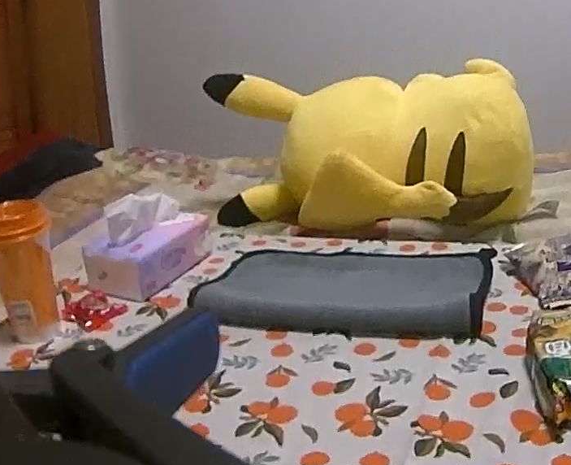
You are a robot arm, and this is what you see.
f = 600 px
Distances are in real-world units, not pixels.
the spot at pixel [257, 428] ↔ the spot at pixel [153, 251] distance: 30.5 cm
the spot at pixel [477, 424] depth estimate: 42.2 cm
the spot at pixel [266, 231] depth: 93.6 cm
